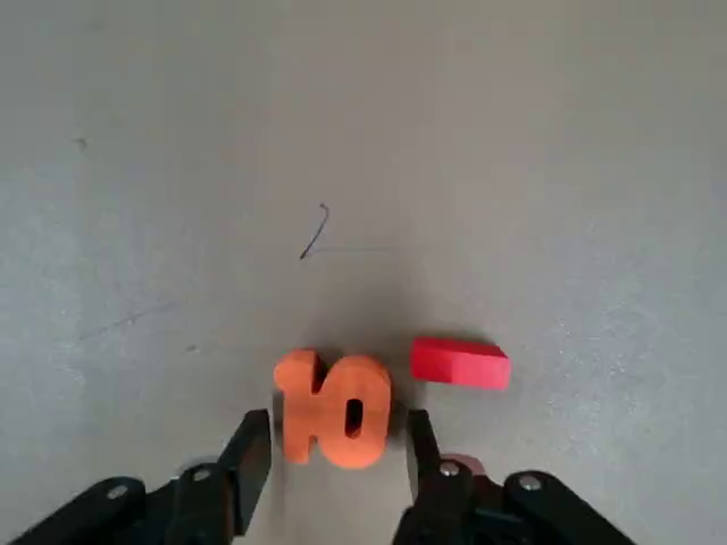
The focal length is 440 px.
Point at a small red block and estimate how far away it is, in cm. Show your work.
Pixel: (437, 360)
Edges: (411, 356), (508, 369)
Span in the image = √((508 - 411)² + (369 - 356)²) = 98 px
Actual span ≈ 3.2 cm
Distance = focal length × actual span / span in the image = 440 × 3.2 / 98 = 14.4 cm
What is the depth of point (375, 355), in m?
0.15
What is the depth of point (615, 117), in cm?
13.8
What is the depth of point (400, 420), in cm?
15.7
